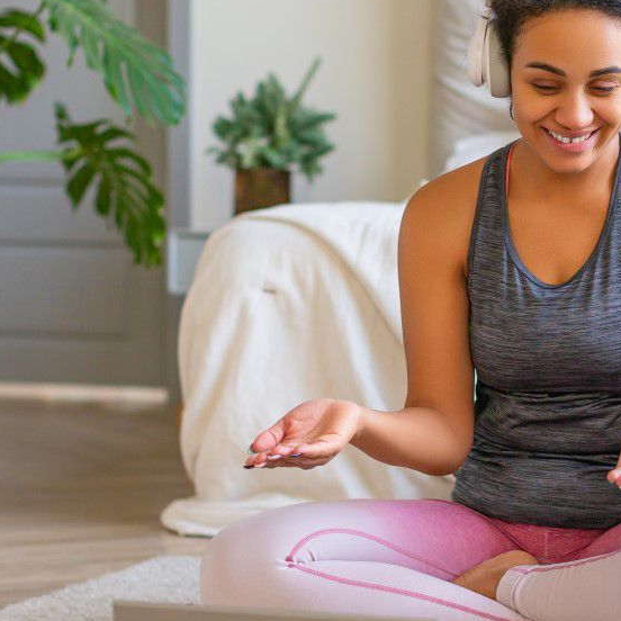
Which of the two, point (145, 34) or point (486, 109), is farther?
point (145, 34)

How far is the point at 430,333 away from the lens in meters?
1.68

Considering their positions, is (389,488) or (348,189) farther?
(348,189)

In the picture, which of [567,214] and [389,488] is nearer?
[567,214]

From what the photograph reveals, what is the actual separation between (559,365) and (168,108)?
5.33ft

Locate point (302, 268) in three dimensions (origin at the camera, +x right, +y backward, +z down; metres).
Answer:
(-0.01, -2.47, -0.07)

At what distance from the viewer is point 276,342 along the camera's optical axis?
2454mm

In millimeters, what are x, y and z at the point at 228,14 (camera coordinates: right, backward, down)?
(-216, -4183, -787)

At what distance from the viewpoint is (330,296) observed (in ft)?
8.02

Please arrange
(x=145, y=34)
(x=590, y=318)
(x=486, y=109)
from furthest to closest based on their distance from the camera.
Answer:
(x=145, y=34), (x=486, y=109), (x=590, y=318)

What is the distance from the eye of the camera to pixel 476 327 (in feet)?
5.49

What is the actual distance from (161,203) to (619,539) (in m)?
2.02

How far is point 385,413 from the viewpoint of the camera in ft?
4.98

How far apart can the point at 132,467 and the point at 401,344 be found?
1.03 meters

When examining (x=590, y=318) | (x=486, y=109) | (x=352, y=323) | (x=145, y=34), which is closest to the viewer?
(x=590, y=318)

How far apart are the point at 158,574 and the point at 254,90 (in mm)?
2280

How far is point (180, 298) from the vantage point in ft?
12.2

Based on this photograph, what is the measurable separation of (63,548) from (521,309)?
1.00 meters

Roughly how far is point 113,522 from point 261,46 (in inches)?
74.9

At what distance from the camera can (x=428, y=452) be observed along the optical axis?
63.3 inches

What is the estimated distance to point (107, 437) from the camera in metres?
3.75

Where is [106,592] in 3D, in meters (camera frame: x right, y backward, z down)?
(-0.26, -1.98, 0.36)

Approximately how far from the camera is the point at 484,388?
1741 mm
